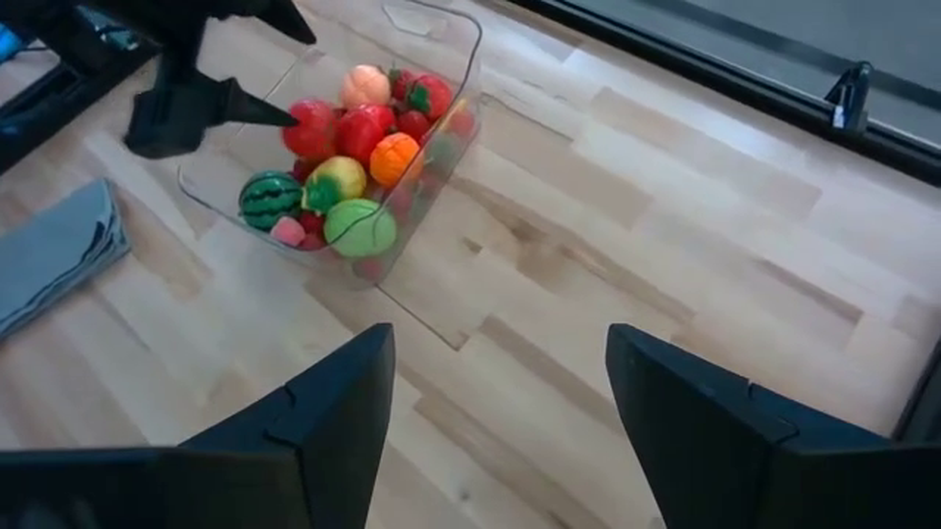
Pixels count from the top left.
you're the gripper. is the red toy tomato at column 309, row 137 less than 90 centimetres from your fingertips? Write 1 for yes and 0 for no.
1

